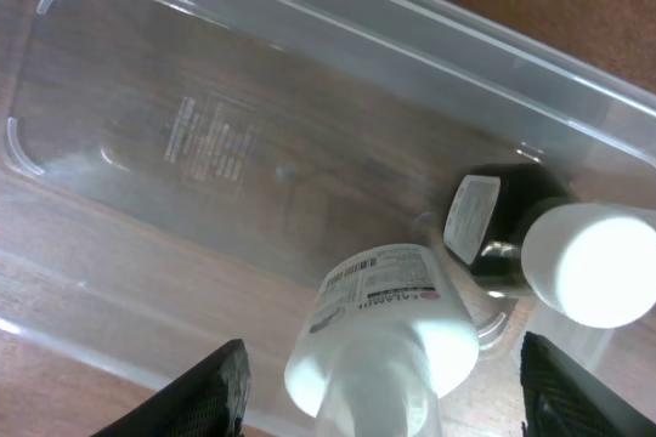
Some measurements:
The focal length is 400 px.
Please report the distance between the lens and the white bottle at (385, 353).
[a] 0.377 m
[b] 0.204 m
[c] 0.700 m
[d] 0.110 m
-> d
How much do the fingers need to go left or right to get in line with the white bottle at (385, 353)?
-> Right 0.005 m
